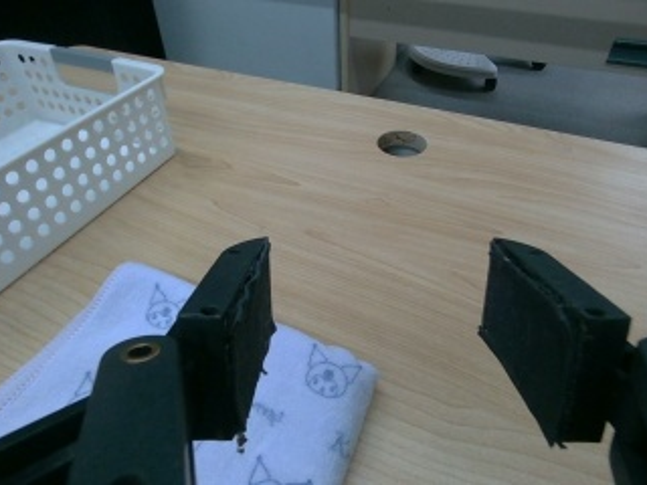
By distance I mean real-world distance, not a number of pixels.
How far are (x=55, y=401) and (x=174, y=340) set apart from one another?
7.91 inches

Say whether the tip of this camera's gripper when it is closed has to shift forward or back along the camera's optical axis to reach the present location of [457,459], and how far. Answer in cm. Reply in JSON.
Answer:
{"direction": "forward", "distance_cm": 10.5}

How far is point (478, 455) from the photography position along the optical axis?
218mm

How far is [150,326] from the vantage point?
9.94 inches

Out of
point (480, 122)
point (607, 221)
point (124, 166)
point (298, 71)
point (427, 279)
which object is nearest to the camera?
point (427, 279)

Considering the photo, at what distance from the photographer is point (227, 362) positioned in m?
0.071

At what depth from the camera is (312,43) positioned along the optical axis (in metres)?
1.452

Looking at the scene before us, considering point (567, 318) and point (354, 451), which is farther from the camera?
point (354, 451)

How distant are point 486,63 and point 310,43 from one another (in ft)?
2.458

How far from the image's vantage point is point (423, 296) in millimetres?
294

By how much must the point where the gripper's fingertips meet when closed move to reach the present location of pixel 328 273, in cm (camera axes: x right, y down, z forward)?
(-0.9, 1.6, 20.1)

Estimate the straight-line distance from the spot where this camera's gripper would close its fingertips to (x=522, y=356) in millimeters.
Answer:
41

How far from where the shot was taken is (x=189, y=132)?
0.467 meters

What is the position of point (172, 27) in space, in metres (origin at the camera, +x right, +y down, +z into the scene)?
(-0.518, -0.744, 1.529)

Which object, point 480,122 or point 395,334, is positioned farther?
point 480,122

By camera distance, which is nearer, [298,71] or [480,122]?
[480,122]

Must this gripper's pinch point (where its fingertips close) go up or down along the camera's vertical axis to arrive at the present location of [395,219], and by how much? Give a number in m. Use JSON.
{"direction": "up", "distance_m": 0.025}

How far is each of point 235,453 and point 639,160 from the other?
1.412 ft

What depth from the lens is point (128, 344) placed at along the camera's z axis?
0.069m

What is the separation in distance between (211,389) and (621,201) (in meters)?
0.397

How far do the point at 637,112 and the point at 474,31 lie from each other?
825mm

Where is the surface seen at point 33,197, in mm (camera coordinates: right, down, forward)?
(-200, -32, 310)

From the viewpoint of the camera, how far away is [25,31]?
1.094 metres

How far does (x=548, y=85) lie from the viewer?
5.837ft

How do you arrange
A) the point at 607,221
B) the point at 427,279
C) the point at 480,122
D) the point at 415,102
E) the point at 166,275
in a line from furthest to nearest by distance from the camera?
the point at 415,102, the point at 480,122, the point at 607,221, the point at 427,279, the point at 166,275

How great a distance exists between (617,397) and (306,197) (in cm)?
32.4

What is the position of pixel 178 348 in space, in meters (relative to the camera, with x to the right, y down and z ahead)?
(-0.022, 0.016, 0.069)
